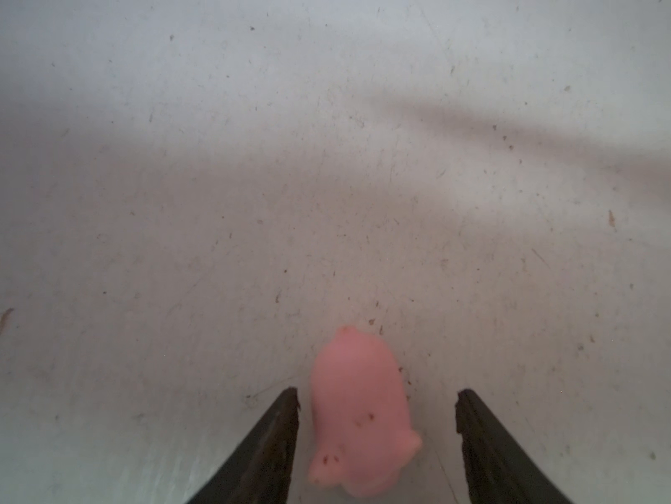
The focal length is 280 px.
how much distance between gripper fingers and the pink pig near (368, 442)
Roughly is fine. approx 14 millimetres
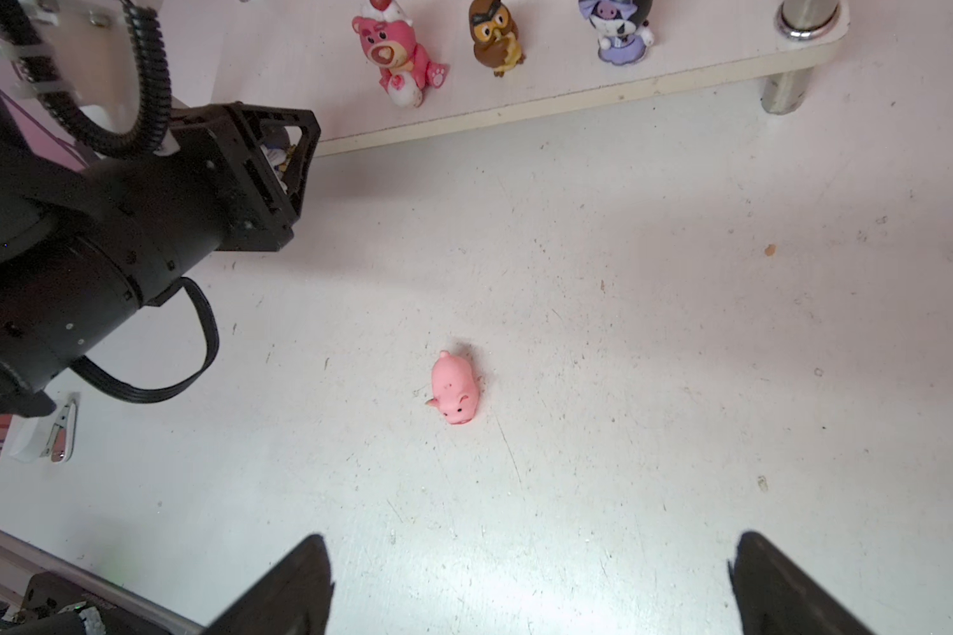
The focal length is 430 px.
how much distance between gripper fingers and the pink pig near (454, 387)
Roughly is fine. approx 221 millimetres
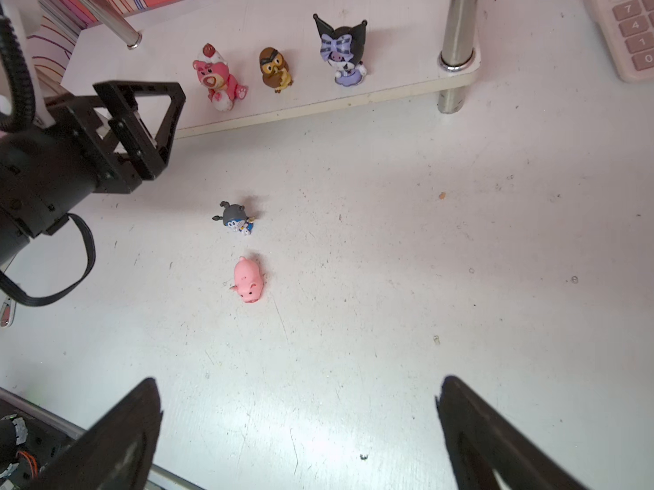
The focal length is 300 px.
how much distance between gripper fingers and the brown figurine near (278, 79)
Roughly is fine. approx 313 millimetres
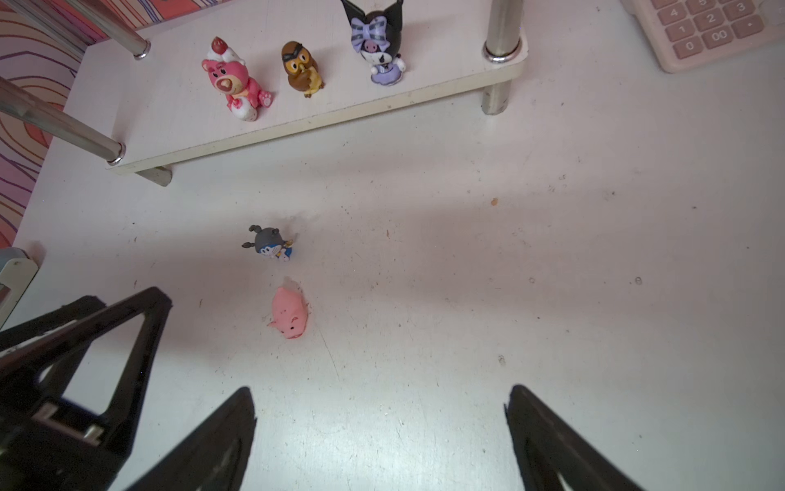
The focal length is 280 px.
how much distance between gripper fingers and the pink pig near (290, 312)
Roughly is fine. approx 206 millimetres
